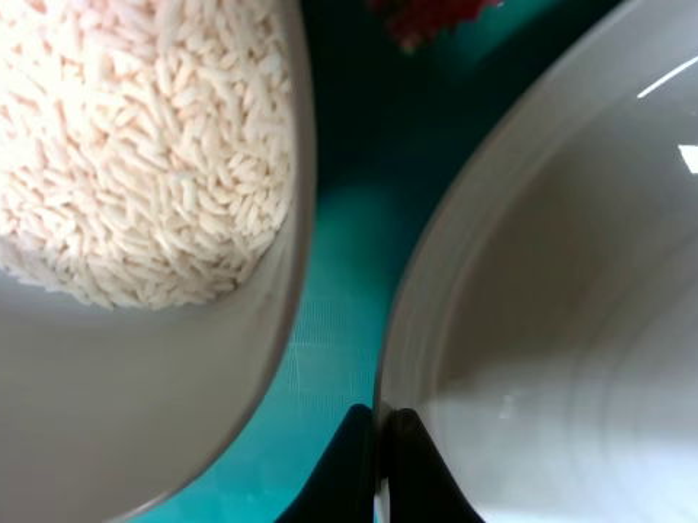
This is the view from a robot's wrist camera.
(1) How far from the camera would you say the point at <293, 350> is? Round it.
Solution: 0.11m
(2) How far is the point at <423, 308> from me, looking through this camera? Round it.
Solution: 0.09m
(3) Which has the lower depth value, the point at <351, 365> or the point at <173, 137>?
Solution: The point at <173, 137>
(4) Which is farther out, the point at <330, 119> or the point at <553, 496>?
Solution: The point at <553, 496>
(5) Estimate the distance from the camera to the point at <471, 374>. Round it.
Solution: 0.10m
